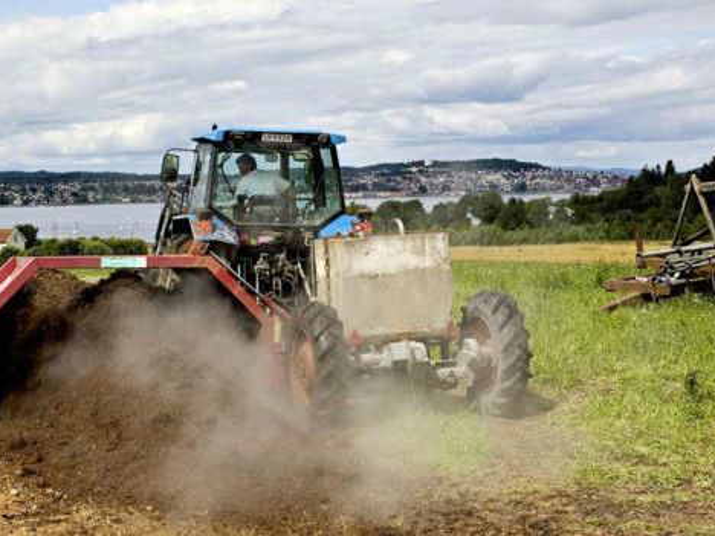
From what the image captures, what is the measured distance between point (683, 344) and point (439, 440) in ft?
16.5

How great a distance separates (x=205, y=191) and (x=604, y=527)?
5.28 meters

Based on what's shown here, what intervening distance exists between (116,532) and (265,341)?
128 inches

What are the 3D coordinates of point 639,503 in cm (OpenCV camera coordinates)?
(172, 143, 679)

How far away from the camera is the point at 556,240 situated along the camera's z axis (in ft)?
181

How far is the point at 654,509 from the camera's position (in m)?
6.67

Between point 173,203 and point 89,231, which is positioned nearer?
point 173,203

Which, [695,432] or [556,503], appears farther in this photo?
[695,432]

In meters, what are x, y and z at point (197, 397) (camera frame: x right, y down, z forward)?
(-1.24, 1.01, 8.55)

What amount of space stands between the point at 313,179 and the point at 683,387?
3.94 meters

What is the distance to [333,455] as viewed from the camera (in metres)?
8.00

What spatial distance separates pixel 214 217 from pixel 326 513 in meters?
4.17

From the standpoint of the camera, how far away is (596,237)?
55.5m

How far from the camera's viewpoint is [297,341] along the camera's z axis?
353 inches

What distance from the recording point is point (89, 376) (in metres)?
9.09

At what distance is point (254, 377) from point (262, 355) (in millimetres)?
205

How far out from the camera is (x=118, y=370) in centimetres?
901

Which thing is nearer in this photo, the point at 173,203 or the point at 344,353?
the point at 344,353

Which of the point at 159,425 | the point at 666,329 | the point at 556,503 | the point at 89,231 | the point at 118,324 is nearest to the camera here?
the point at 556,503

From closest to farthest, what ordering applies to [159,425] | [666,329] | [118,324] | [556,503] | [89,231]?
1. [556,503]
2. [159,425]
3. [118,324]
4. [666,329]
5. [89,231]

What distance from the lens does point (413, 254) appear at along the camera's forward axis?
9187mm

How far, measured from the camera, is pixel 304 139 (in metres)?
10.6

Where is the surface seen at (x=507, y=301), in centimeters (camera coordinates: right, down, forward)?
(125, 28, 924)
